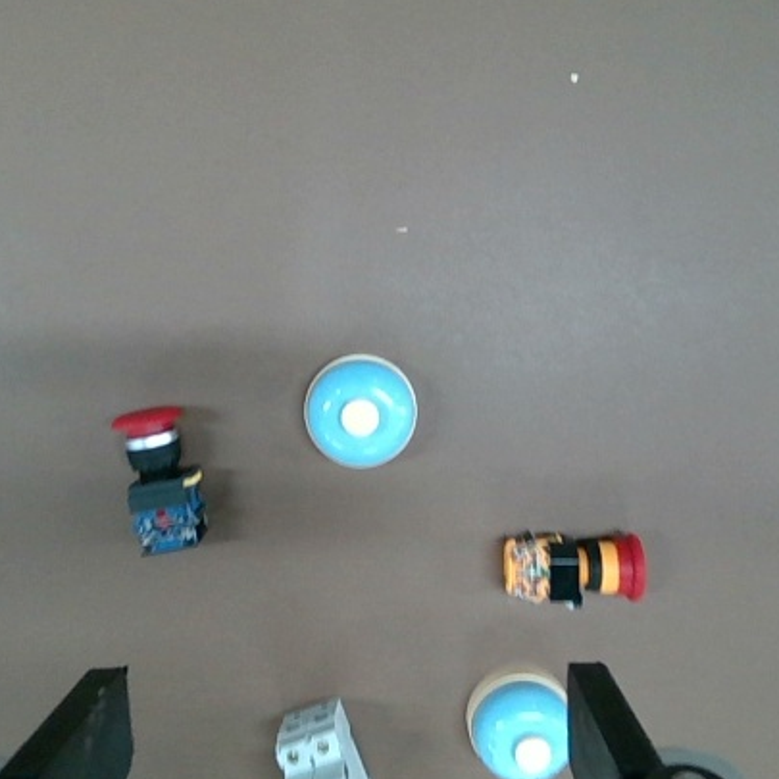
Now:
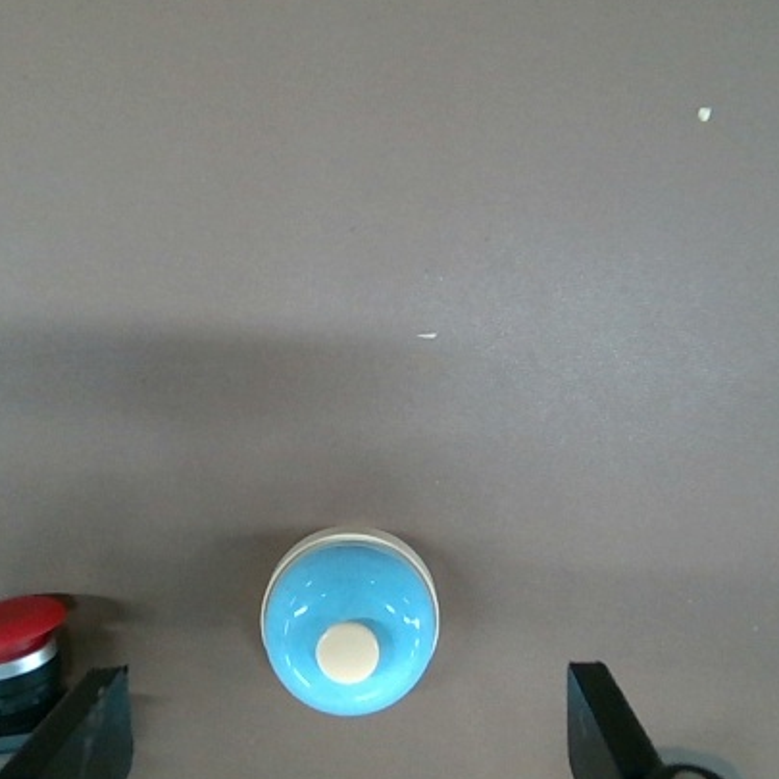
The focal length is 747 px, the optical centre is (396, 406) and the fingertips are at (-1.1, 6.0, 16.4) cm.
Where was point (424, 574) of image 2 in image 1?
[406, 380]
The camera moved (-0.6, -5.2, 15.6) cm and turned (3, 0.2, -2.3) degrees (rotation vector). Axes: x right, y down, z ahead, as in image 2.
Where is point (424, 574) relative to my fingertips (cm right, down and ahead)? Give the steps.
Same point in image 1: (406, 380)
Lens distortion: small
Corrected for the turn = (406, 380) rotated by (-3, -0.2, 2.3) degrees = (404, 419)
Disparity in y = 419 - 574 = -155 px
Pixels from centre = 419 - 406 = 13 px
Depth = (focal length · move down - pixels from centre · move ahead) / disparity = (747 · (-5.2) - 13 · 15.6) / (-155) = (-3884.4 - 202.8) / (-155) = -4087.2 / (-155) = 26.4 cm
Right of the camera = (x - centre x) · depth / focal length = (424 - 396) · 26.4 / 747 = 1.0 cm
Down from the camera = (y - centre y) · depth / focal length = (574 - 406) · 26.4 / 747 = 5.9 cm
Offset = (right, down, depth) - fingertips = (1.0, 5.9, 26.4) - (-1.1, 6.0, 16.4) = (2.1, -0.1, 10.0) cm
Would the fingertips close on that exact spot? no
